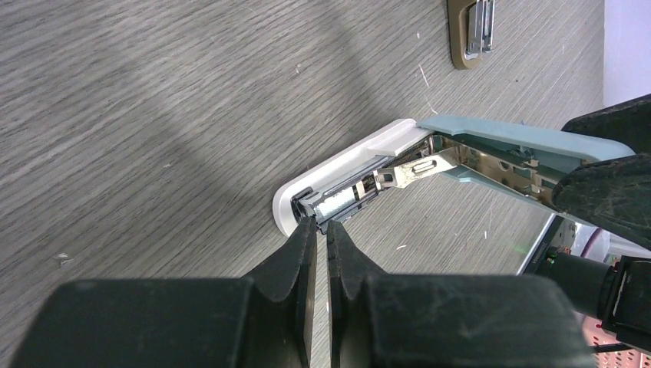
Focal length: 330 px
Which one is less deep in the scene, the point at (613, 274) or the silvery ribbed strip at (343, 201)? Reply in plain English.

Of the two, the point at (613, 274) and the silvery ribbed strip at (343, 201), the one nearest the camera is the silvery ribbed strip at (343, 201).

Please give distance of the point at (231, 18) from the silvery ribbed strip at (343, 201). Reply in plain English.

The Euclidean distance from the point at (231, 18) to the silvery ribbed strip at (343, 201) measures 9.0 centimetres.

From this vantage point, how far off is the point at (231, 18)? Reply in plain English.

The distance from the camera to the point at (231, 18) is 13.2 centimetres.

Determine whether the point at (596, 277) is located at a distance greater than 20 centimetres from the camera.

Yep

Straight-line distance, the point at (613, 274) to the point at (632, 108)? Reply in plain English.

The point at (632, 108) lies at a distance from the point at (613, 274) of about 32.8 centimetres.

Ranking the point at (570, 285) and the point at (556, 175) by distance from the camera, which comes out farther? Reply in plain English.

Between the point at (570, 285) and the point at (556, 175), the more distant from the lens is the point at (570, 285).

